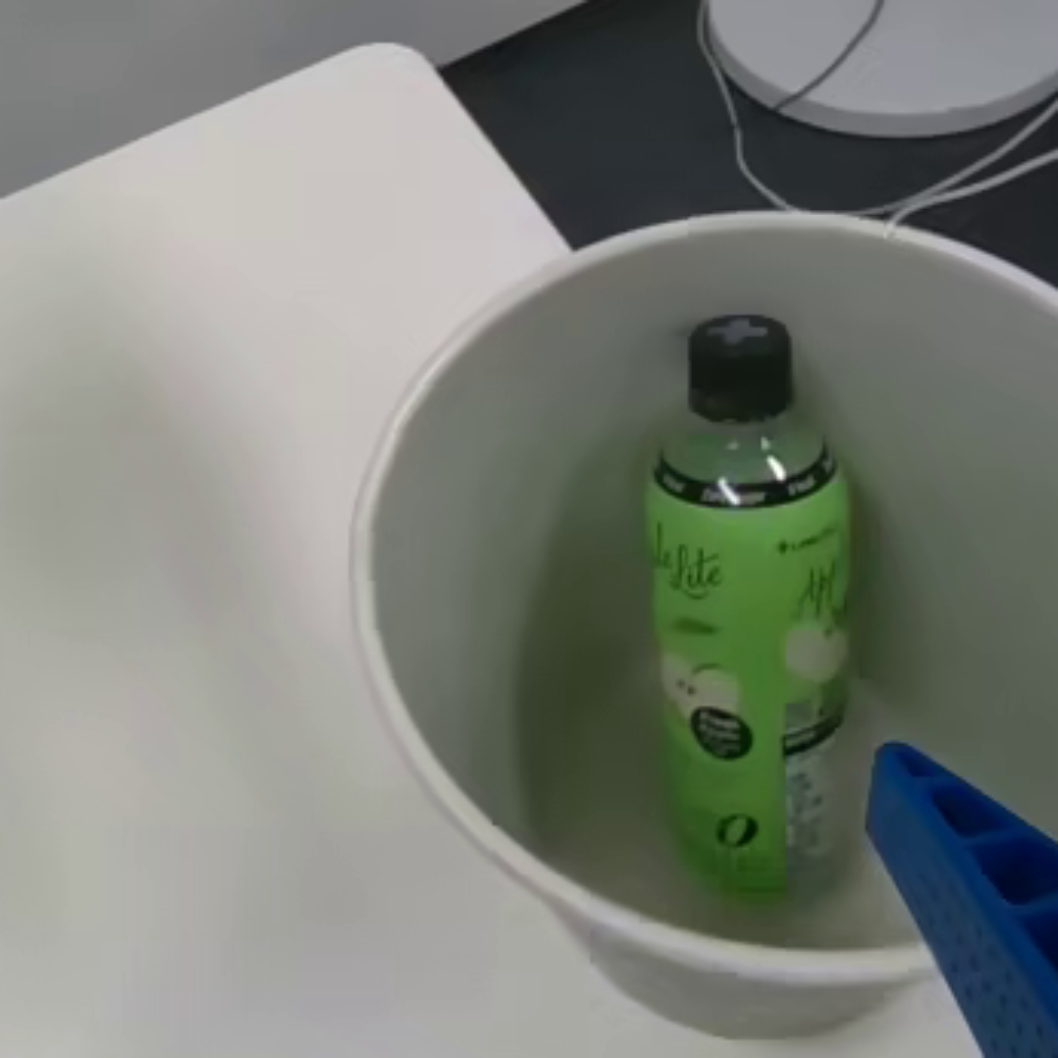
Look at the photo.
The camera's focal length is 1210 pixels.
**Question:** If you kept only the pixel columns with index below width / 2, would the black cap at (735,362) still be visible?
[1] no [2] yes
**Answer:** 1

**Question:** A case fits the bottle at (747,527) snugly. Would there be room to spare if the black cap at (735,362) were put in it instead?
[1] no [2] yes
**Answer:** 2

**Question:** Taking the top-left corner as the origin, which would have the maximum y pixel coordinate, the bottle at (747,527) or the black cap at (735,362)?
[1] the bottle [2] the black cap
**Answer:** 1

